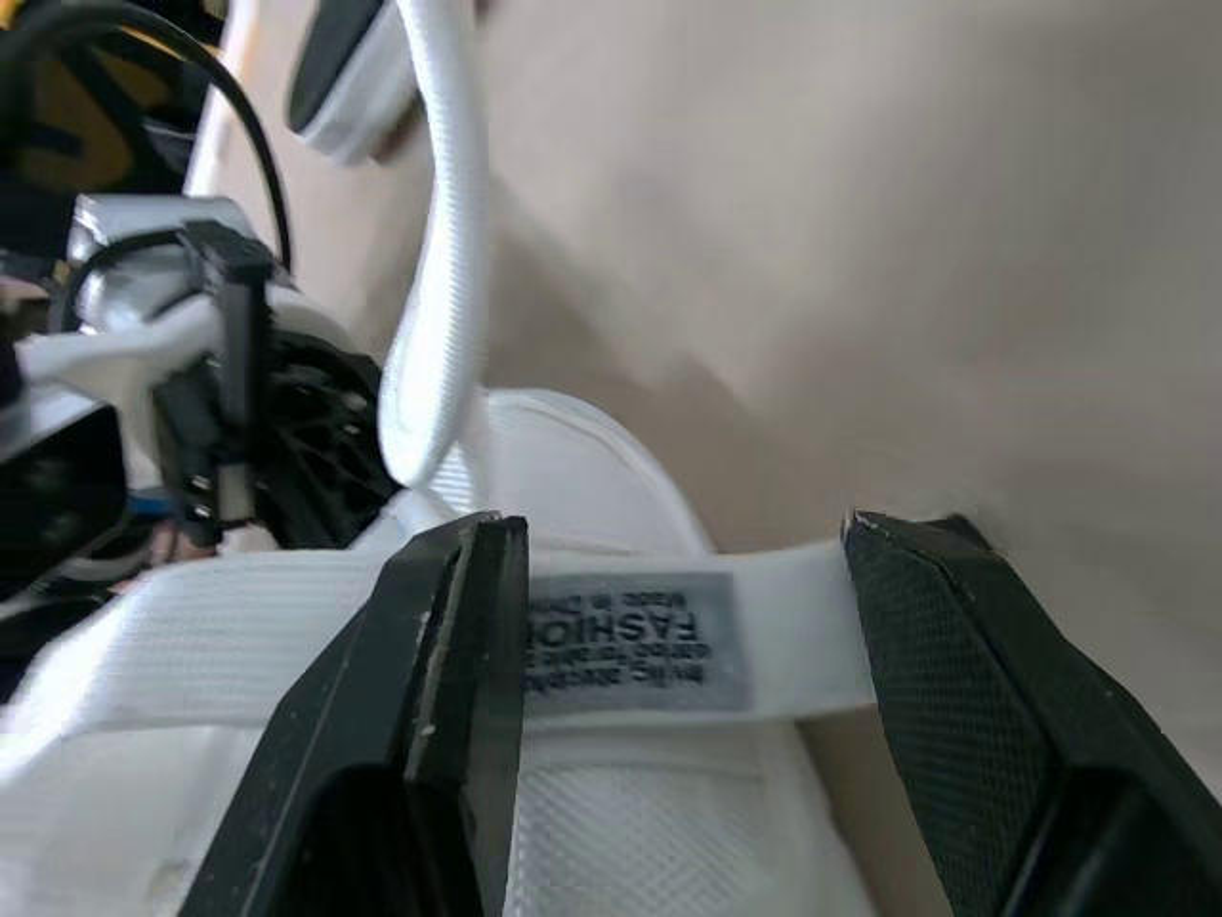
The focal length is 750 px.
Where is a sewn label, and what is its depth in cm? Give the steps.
Pixel: (625, 640)
Edge pixels: (634, 575), (638, 709)
Size in pixels = √((638 - 634)² + (709 - 575)²) = 134 px
Actual size ≈ 1.8 cm
Depth = focal length × actual size / size in pixels = 750 × 1.8 / 134 = 10.1 cm
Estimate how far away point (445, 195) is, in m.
0.08
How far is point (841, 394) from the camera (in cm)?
12.6
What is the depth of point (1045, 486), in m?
0.10
